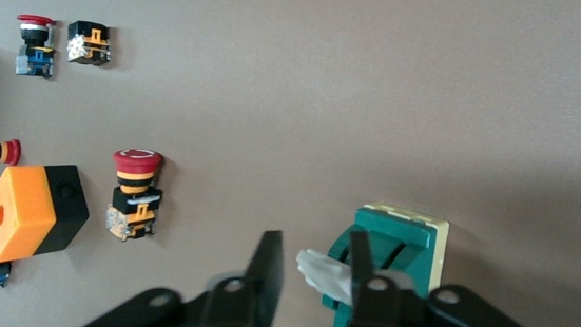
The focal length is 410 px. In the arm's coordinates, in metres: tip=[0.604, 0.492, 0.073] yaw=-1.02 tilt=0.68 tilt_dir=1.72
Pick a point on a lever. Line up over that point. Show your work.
Lever: pixel (318, 274)
Where the gripper would land: (343, 254)
Gap right in the image ≈ -0.007 m
Gap up in the image ≈ -0.008 m
Image right, in the arm's axes = (cos(yaw), sin(yaw)) = (cos(-1.02), sin(-1.02)) = (0.523, -0.852)
Image up, in the arm's axes = (-sin(yaw), cos(yaw)) = (0.852, 0.523)
Move = gap right × image right + gap up × image up = -0.007 × (0.523, -0.852) + (-0.008) × (0.852, 0.523) = (-0.010, 0.002) m
Goal = tip + move = (0.604, 0.492) + (-0.010, 0.002) = (0.594, 0.494) m
Length of the move = √((-0.010)² + 0.002²) = 0.010 m
Lined up already (within 0.02 m)? 0.010 < 0.02, so yes
